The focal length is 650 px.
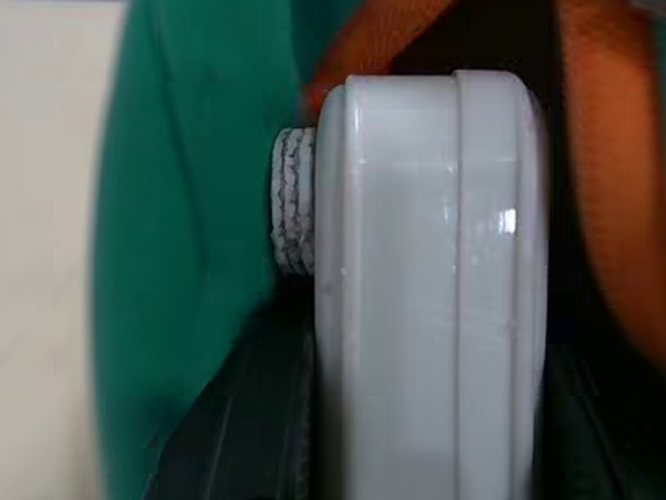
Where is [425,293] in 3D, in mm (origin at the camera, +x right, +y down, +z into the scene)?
(10, 5, 69)

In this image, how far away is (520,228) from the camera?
0.07 metres

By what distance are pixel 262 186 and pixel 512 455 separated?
0.05m

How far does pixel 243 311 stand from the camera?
0.09 m

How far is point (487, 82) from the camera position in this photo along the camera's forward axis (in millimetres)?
74

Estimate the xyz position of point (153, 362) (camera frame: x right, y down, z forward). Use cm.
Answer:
(-2.4, 1.5, 8.7)

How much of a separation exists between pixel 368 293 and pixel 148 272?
3.3 centimetres

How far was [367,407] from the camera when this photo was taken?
7.0cm

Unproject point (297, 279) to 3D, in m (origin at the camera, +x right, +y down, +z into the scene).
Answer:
(-0.005, 0.004, 0.086)

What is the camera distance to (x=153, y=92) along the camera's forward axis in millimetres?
81

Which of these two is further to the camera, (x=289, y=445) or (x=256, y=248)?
(x=256, y=248)

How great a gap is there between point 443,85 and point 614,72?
0.062 feet

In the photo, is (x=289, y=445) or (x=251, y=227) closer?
(x=289, y=445)

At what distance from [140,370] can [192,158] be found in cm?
2.9

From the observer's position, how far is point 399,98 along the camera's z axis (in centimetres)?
7.4

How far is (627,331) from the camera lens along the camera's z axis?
6.8cm

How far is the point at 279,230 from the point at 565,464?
0.04 m

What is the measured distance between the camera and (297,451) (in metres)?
0.06

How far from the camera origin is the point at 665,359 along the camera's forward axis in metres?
0.06
